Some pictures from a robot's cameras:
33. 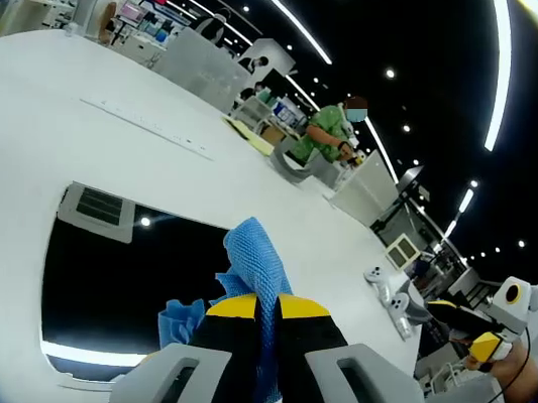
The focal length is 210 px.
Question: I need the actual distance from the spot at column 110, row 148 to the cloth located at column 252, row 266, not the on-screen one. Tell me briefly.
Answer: About 23.6 centimeters, straight-line.

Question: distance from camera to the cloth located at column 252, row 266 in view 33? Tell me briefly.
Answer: 11.6 centimeters from the camera.

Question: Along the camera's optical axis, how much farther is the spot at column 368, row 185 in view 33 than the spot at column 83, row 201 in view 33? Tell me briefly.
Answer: 98.9 centimeters farther.

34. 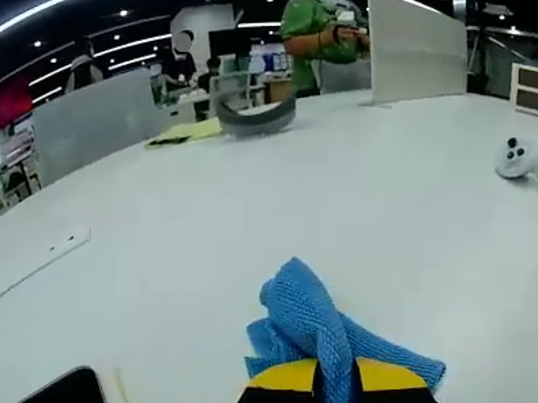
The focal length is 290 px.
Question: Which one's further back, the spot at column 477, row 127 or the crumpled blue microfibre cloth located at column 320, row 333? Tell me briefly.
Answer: The spot at column 477, row 127 lies farther out.

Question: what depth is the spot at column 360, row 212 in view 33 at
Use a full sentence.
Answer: The camera is 130.7 centimeters from the spot at column 360, row 212 in view 33.

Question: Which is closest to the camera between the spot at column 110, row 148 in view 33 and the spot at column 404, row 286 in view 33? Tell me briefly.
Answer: Should be the spot at column 110, row 148 in view 33.

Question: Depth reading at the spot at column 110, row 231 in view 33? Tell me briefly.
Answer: About 13.8 centimeters.

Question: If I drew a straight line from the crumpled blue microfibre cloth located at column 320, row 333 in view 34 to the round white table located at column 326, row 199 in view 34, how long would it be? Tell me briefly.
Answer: I'd say 17.6 centimeters.

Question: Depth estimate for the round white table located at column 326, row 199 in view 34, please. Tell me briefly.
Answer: Approximately 27.0 centimeters.

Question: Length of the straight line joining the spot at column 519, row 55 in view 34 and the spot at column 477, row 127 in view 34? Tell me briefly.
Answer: It comes to 617.4 centimeters.

